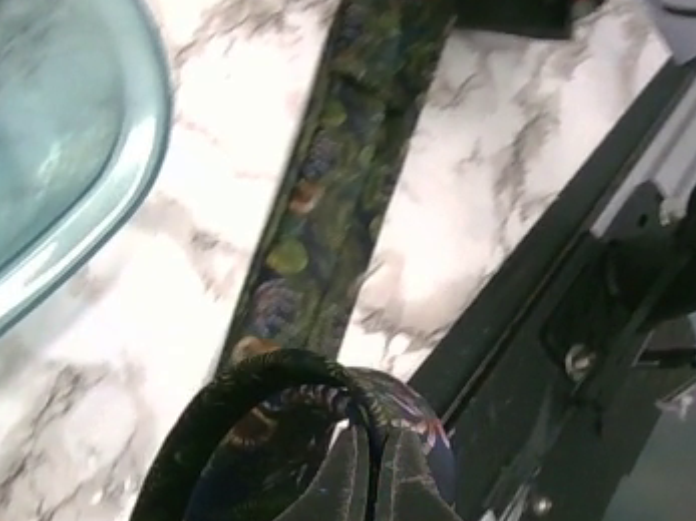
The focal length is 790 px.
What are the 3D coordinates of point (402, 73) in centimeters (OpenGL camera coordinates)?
(3.2, 10.7, -46.4)

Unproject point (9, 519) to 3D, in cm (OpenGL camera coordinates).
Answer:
(-12.6, -9.7, -29.3)

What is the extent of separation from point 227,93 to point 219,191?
0.054m

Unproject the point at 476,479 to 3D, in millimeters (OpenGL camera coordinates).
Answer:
(71, -121, -421)

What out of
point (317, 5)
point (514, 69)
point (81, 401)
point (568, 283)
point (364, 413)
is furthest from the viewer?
point (514, 69)

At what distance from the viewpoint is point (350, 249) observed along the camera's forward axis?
41.2 centimetres

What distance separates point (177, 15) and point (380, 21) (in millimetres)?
120

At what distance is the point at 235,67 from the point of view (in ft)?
1.363

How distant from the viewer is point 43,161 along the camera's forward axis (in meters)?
0.344

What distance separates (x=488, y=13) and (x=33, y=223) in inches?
11.65

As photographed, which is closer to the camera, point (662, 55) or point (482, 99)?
point (482, 99)

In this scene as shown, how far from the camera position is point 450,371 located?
1.433 feet

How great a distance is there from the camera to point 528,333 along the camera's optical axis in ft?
1.573

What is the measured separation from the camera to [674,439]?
529mm

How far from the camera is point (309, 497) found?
103 millimetres

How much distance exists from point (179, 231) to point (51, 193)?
0.056 meters

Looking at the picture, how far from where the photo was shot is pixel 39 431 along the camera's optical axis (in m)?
0.309

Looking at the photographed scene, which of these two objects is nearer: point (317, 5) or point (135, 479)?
point (135, 479)

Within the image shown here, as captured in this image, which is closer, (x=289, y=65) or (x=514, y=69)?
(x=289, y=65)

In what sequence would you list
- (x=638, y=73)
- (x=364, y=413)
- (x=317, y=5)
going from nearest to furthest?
1. (x=364, y=413)
2. (x=317, y=5)
3. (x=638, y=73)

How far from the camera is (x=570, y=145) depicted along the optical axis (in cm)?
56.1

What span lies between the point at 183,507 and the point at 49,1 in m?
0.266

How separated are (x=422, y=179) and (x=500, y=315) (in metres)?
0.094
